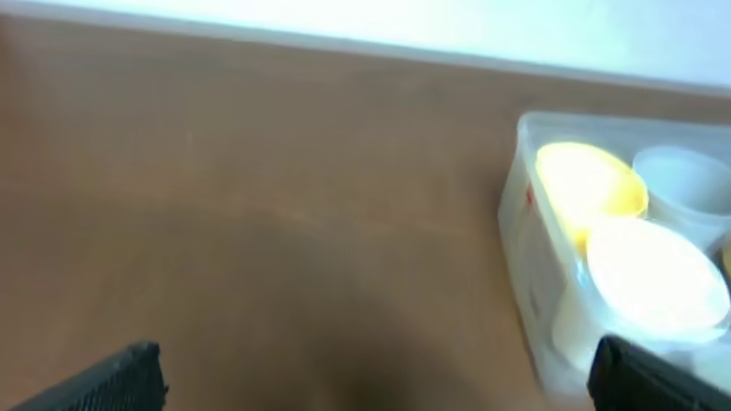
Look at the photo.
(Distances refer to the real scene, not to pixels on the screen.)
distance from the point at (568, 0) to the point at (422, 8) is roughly 17.9 cm
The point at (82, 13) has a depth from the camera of 60.4 cm.
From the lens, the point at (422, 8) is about 56.3 cm away.
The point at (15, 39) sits 58.1 cm from the camera.
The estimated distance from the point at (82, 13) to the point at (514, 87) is 58.7 cm.
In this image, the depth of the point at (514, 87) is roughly 59.1 cm.
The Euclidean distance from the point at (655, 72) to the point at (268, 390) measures 63.4 cm.
